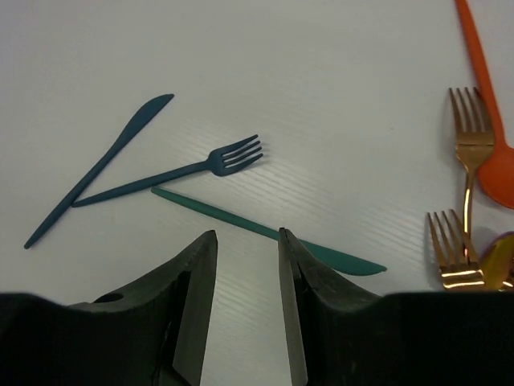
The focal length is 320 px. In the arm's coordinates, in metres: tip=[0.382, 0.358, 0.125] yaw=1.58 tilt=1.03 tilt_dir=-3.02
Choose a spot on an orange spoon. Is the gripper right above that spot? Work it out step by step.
Orange spoon: at (496, 172)
Going straight down, the gripper lands at: (276, 238)
Offset right in the picture ≈ 0.149 m
Offset up in the picture ≈ 0.041 m
Picture right, in the arm's axes = (cos(yaw), sin(yaw)) = (cos(1.58), sin(1.58)) = (-0.009, 1.000)
Picture up, in the arm's axes = (-sin(yaw), cos(yaw)) = (-1.000, -0.009)
Move = offset right × picture right + offset up × picture up = 0.149 × (-0.009, 1.000) + 0.041 × (-1.000, -0.009) = (-0.042, 0.149) m
Target = tip + move = (0.382, 0.358) + (-0.042, 0.149) = (0.340, 0.507) m
Length of the move = √((-0.042)² + 0.149²) = 0.155 m
Lined up (within 0.02 m)? 0.155 ≥ 0.02, so no
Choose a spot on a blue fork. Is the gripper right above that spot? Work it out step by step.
Blue fork: at (229, 160)
Going straight down, the gripper lands at: (276, 238)
Offset right in the picture ≈ -0.035 m
Offset up in the picture ≈ 0.061 m
Picture right, in the arm's axes = (cos(yaw), sin(yaw)) = (cos(1.58), sin(1.58)) = (-0.009, 1.000)
Picture up, in the arm's axes = (-sin(yaw), cos(yaw)) = (-1.000, -0.009)
Move = offset right × picture right + offset up × picture up = -0.035 × (-0.009, 1.000) + 0.061 × (-1.000, -0.009) = (-0.061, -0.036) m
Target = tip + move = (0.382, 0.358) + (-0.061, -0.036) = (0.321, 0.322) m
Length of the move = √((-0.061)² + (-0.036)²) = 0.071 m
Lined up (within 0.02 m)? 0.071 ≥ 0.02, so no
